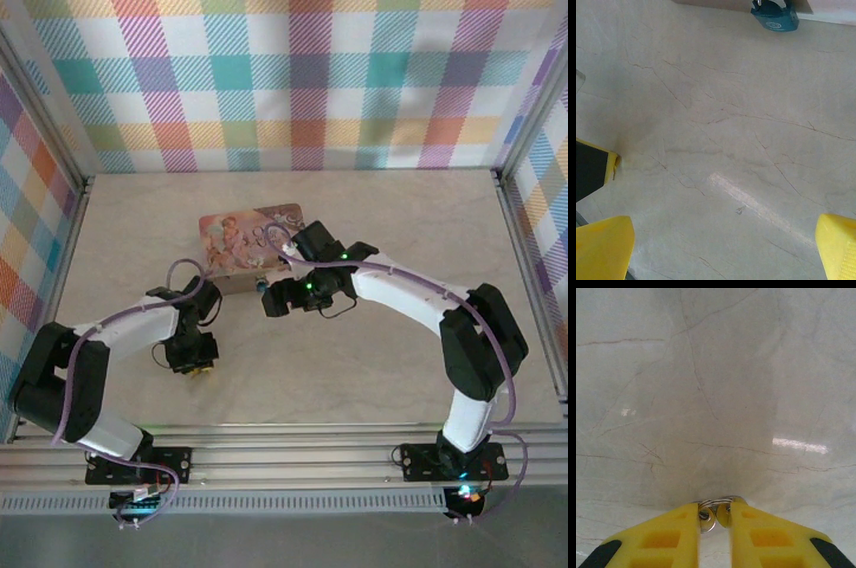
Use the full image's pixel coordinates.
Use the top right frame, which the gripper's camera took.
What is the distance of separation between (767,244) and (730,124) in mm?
105

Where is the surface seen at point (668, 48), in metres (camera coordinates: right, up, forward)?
(-0.046, 0.088, 0.221)

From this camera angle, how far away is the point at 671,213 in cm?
23.9

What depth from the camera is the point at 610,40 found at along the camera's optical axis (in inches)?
10.23

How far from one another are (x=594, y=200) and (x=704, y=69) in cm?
23.1

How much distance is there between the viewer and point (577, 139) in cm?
24.4

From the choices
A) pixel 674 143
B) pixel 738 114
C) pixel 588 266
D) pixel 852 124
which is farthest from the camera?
pixel 674 143

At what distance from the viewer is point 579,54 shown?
0.951 ft

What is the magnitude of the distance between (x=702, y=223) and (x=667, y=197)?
0.155 feet

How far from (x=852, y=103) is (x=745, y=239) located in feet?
0.452

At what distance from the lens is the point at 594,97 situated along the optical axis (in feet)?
0.930

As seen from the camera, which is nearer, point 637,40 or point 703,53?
point 703,53

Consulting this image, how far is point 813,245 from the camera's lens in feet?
0.561

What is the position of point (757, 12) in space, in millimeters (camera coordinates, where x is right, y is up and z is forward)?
(25, 76, 136)

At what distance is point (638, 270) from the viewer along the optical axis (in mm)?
275

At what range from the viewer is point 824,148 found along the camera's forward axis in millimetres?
161

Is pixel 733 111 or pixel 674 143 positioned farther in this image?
pixel 674 143

